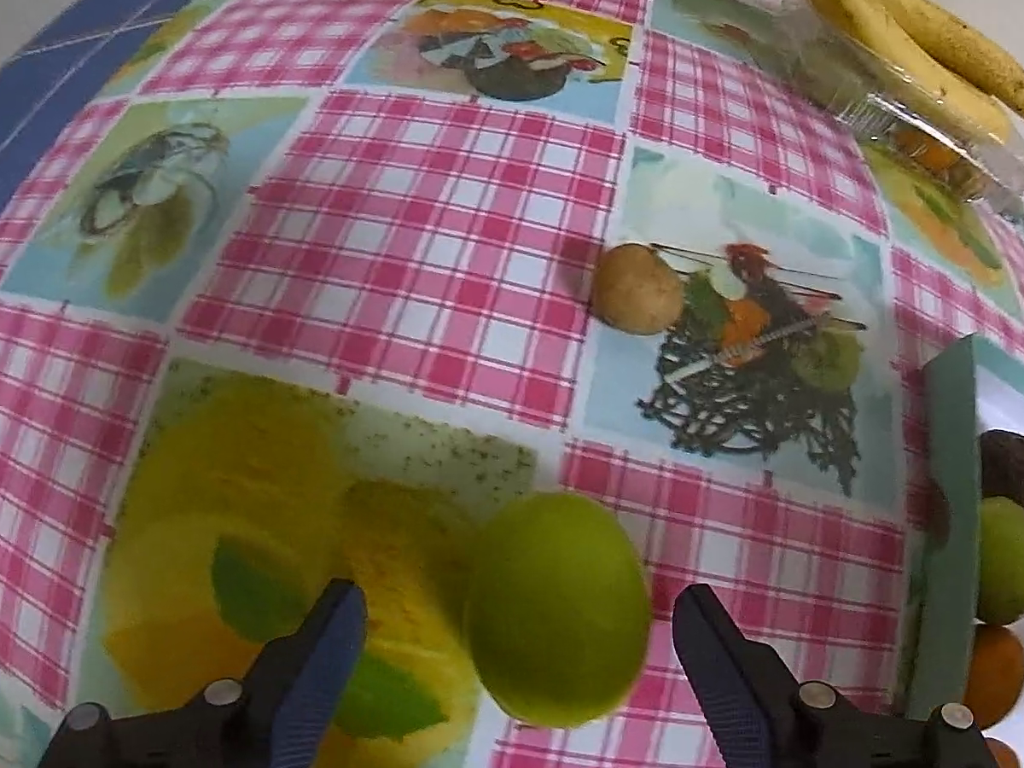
Q1. Calling sorted(objects, key=lambda o: o.y) on pixel coordinates with y pointing down, which is last, the green fruit at (x=555, y=619) or the small brown fruit at (x=636, y=291)? Answer in JSON.
A1. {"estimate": "the green fruit"}

Q2. If the image were displayed upside down on a monitor, which of the small brown fruit at (x=636, y=291) or the green fruit at (x=555, y=619) would a viewer see further down the screen? Answer in JSON.
A2. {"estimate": "the small brown fruit"}

